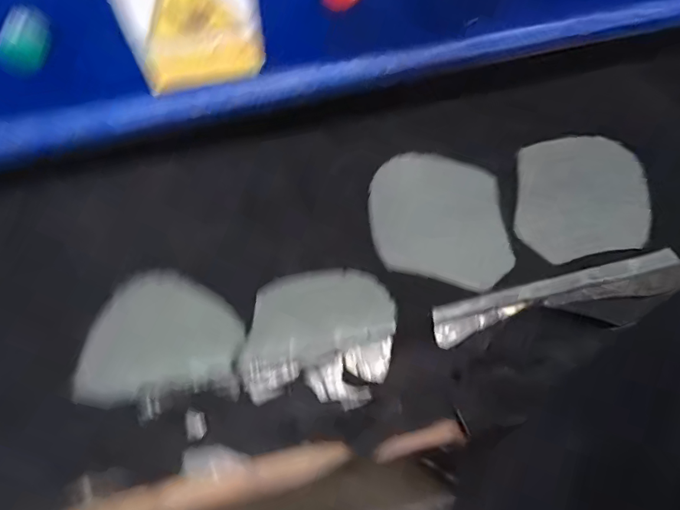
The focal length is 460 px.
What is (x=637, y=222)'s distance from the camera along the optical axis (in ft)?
2.14

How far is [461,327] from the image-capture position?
61.3cm

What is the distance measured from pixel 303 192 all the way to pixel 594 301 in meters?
0.41

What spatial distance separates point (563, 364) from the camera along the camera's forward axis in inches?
22.47

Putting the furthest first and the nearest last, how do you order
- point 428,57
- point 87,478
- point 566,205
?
point 566,205
point 428,57
point 87,478

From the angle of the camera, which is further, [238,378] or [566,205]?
[566,205]

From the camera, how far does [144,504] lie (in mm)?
495

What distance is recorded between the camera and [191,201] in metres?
0.68

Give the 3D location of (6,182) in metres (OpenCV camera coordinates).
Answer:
(-0.452, -0.098, 0.620)

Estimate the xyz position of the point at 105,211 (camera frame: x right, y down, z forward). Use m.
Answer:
(-0.344, -0.064, 0.674)

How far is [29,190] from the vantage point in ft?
2.08

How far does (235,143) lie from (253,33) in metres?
0.15

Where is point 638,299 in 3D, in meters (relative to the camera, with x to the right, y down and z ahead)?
(0.386, 0.058, 0.607)

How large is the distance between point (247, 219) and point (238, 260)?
6.3 centimetres

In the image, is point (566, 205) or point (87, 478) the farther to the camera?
point (566, 205)

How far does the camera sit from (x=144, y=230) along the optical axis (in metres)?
0.69

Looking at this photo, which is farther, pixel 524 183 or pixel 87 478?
pixel 524 183

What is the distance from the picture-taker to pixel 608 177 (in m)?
0.68

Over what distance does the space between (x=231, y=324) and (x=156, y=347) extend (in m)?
0.10

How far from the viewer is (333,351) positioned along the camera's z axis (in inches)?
23.33

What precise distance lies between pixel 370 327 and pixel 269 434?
0.18 meters

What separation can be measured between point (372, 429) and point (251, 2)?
1.595 ft

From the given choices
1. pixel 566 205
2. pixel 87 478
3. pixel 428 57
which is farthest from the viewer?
pixel 566 205
